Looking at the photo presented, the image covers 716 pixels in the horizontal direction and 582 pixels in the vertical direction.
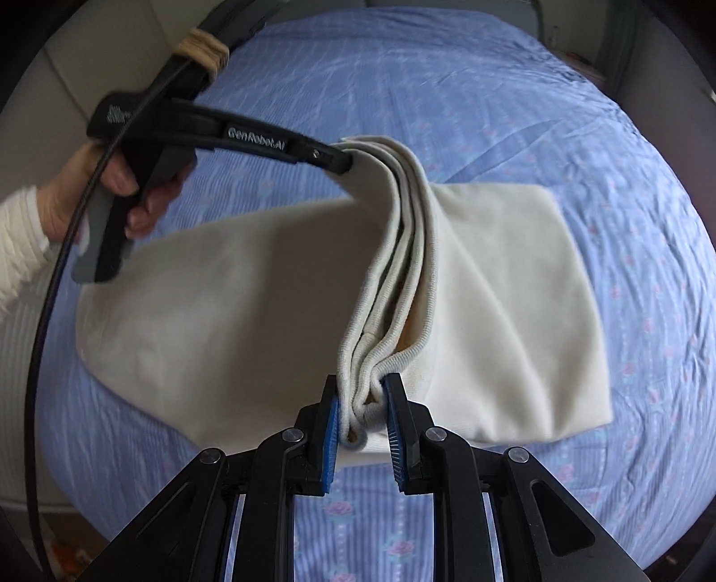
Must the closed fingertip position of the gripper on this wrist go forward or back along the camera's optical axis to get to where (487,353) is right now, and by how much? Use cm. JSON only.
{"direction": "forward", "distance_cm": 6.5}

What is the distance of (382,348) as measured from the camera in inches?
4.64

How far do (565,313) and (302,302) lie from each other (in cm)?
24.8

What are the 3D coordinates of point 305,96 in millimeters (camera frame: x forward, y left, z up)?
(421, 108, 420)

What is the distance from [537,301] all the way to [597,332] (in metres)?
0.075

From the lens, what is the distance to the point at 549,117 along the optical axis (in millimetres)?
336

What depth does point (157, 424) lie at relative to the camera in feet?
0.765

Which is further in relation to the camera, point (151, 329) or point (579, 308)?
point (151, 329)

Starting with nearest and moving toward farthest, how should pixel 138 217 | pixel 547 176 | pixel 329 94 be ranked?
pixel 138 217 → pixel 547 176 → pixel 329 94

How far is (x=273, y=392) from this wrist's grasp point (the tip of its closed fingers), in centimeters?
11.8

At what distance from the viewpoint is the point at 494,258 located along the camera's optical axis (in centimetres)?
23.0

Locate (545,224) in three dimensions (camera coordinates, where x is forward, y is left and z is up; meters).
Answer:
(0.233, -0.195, 0.088)

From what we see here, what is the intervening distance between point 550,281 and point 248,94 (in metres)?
0.740

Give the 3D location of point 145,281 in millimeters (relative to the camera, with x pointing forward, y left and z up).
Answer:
(268, 270, 33)

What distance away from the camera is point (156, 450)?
8.80 inches

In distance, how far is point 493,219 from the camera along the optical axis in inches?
9.56

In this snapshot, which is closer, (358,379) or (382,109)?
(358,379)

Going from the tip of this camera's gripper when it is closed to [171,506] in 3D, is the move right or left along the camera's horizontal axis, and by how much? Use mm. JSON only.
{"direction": "left", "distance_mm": 50}

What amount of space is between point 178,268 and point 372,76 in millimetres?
525

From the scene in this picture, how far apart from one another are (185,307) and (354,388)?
0.234m

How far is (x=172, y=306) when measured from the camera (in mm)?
253

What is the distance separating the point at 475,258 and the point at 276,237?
0.195 meters

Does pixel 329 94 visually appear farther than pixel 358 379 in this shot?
Yes

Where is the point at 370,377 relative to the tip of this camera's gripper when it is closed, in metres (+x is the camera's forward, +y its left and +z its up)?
(-0.017, -0.003, 0.008)

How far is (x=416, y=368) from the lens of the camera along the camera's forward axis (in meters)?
0.125

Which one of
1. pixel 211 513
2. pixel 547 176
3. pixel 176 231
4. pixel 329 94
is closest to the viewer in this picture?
pixel 211 513

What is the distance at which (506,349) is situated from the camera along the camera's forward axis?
193 millimetres
